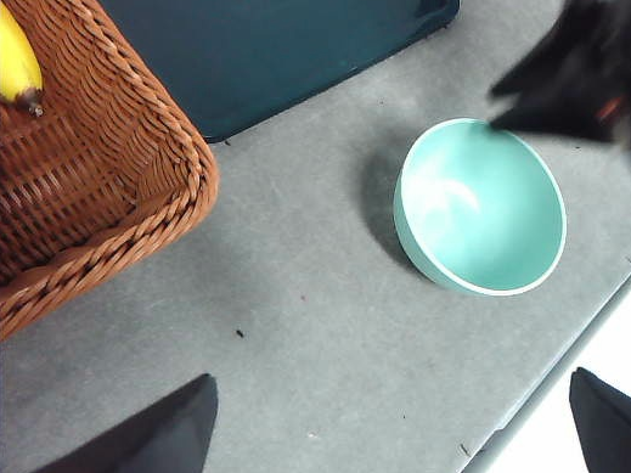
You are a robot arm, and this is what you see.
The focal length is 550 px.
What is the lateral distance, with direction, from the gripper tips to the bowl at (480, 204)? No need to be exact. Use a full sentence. Measured sideways from the fingers, the position of the bowl at (480, 204) is 6 centimetres right.
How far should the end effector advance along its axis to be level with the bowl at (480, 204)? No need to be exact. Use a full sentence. The forward offset of the bowl at (480, 204) from the gripper's fingertips along the gripper's axis is 29 centimetres.
